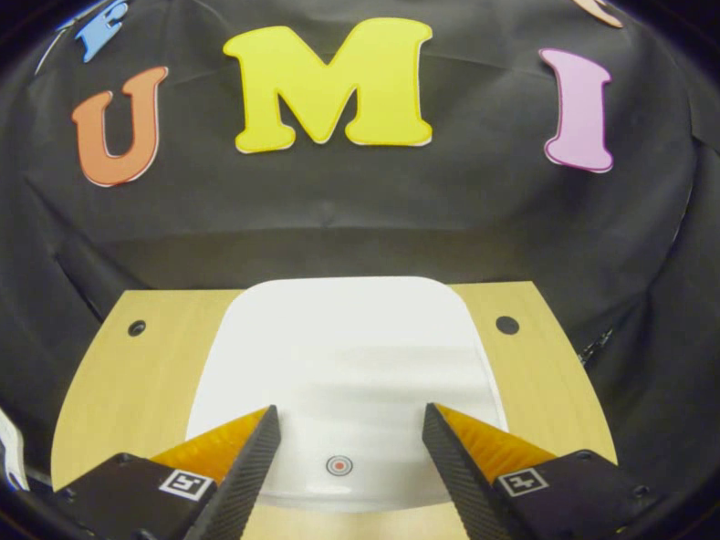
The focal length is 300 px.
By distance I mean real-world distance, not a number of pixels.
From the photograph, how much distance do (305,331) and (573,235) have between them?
2.052 feet

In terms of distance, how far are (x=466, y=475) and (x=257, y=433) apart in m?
0.10

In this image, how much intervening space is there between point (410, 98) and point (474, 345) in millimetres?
432

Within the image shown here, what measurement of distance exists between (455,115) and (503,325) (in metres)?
0.47

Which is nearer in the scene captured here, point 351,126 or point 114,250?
point 351,126

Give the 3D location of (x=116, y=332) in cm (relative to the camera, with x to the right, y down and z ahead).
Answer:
(-62.5, 16.5, 54.0)

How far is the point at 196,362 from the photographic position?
48.9 cm

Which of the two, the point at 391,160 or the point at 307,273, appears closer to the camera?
the point at 391,160

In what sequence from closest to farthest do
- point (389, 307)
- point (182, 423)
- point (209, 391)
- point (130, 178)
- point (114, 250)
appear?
point (209, 391), point (389, 307), point (182, 423), point (130, 178), point (114, 250)

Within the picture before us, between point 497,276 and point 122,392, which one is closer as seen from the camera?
point 122,392

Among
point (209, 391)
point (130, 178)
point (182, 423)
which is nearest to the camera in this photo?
point (209, 391)

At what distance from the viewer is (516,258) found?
59.9cm

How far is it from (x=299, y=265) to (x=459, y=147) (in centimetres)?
42.2

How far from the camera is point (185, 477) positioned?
0.06 metres

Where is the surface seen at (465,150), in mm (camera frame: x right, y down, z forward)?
(182, -239, 447)

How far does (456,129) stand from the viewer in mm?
426

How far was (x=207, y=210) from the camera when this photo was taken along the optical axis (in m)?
0.54

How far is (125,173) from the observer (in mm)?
452

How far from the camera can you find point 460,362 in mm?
192

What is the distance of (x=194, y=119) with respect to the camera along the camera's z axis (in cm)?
41.4

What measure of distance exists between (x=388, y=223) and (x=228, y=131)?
36.3cm

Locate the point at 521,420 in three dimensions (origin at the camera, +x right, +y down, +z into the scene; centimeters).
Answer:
(27.6, 28.1, 37.6)

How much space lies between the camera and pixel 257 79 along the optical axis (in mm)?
376
